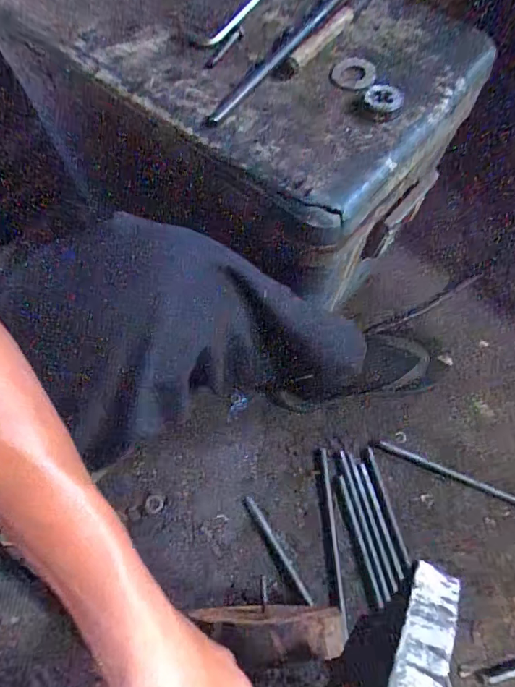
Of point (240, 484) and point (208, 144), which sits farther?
point (240, 484)

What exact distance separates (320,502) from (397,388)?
203mm

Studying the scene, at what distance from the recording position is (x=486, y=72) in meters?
0.46

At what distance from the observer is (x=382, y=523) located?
649mm

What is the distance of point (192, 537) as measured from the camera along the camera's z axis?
630mm

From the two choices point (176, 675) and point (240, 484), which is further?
point (240, 484)

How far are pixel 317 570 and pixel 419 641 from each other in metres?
0.34

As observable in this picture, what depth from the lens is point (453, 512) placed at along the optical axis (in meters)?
0.65

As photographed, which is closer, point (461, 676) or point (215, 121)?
point (215, 121)

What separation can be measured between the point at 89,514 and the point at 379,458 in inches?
20.33

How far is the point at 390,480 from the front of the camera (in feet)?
2.17

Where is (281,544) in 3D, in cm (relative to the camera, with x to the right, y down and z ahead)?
(3.4, 28.2, 63.0)

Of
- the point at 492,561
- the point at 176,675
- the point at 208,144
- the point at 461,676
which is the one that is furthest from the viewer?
the point at 492,561

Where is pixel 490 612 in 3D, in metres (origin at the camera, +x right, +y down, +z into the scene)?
(0.312, 0.360, 0.603)

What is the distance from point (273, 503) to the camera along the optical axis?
2.123 ft

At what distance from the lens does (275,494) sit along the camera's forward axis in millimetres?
651

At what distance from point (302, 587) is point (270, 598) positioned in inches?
1.84

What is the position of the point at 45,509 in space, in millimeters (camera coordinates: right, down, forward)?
(-107, 84, 227)

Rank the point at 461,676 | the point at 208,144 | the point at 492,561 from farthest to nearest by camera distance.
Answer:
the point at 492,561 → the point at 461,676 → the point at 208,144

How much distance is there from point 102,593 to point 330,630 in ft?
1.04

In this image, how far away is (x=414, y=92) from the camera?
1.357ft

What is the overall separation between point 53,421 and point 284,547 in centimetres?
47.9

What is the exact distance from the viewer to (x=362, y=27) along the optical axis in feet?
1.50
